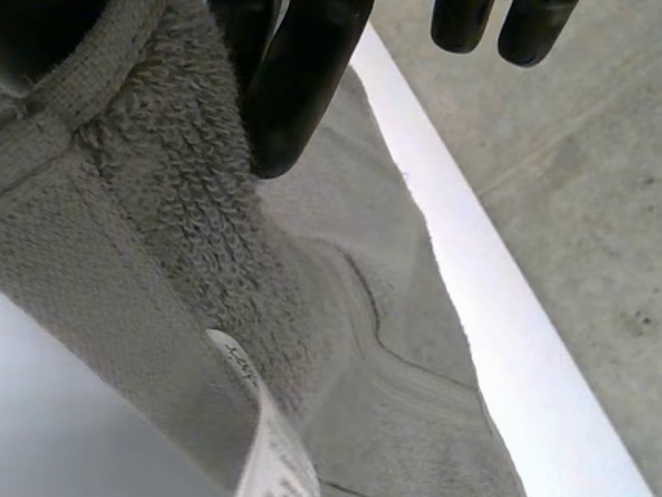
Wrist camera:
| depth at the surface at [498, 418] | 17.6 inches |
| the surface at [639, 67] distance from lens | 25.2 inches |
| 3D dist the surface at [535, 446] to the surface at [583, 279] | 9.4 inches |
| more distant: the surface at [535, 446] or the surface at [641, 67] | the surface at [641, 67] |
